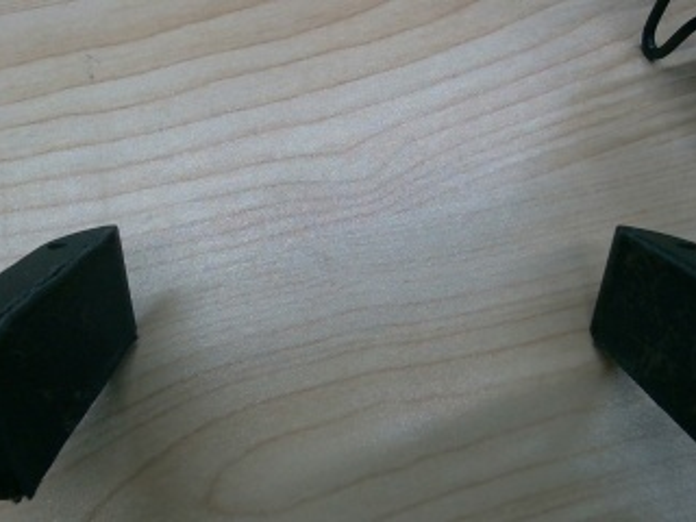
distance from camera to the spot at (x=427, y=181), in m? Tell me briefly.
From where the picture was taken, the spot at (x=427, y=181) is about 0.115 metres away.

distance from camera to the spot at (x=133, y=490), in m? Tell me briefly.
From where the picture was taken, the spot at (x=133, y=490) is about 0.091 metres away.

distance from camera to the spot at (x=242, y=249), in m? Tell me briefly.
From where the picture was taken, the spot at (x=242, y=249) is about 0.107 metres away.

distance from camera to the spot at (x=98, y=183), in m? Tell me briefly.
From where the picture was taken, the spot at (x=98, y=183) is about 0.109 metres away.

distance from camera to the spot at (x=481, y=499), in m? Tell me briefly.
From where the picture was taken, the spot at (x=481, y=499) is about 0.094 metres away.

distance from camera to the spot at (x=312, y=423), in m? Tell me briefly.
From where the picture was taken, the spot at (x=312, y=423) is about 0.097 metres away.

